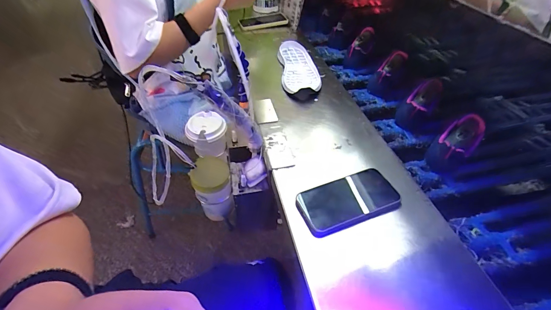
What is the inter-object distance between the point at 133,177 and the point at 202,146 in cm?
55.2

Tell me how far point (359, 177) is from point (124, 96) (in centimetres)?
74.7

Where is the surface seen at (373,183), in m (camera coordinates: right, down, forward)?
(0.166, 0.048, 0.487)

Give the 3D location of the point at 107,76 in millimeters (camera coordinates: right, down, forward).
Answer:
(-505, -236, 858)

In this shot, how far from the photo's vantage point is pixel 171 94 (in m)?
0.794

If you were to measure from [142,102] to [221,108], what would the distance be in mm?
425

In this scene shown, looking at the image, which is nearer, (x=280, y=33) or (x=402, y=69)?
(x=402, y=69)

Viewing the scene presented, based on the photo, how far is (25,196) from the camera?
0.880 ft

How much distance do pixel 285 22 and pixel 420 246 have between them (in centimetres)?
90.8

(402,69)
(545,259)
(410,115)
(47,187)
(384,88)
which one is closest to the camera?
(47,187)

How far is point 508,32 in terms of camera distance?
90.8 centimetres

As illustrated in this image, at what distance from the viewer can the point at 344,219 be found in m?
0.440

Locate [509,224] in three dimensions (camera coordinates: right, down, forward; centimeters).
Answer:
(40.2, 12.0, 49.4)

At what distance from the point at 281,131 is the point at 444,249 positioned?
0.360 metres

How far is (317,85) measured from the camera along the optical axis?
714 millimetres

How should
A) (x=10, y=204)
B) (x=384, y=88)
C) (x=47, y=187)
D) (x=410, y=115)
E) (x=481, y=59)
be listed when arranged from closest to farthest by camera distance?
(x=10, y=204), (x=47, y=187), (x=410, y=115), (x=384, y=88), (x=481, y=59)

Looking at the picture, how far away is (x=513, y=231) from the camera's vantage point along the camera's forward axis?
48.4 centimetres

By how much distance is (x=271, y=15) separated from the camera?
117.9 cm

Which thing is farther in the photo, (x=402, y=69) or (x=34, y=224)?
(x=402, y=69)

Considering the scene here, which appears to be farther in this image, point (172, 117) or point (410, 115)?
point (172, 117)

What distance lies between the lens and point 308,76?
2.523 feet

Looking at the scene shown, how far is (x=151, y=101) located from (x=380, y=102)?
0.623 metres

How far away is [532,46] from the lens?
2.729 ft
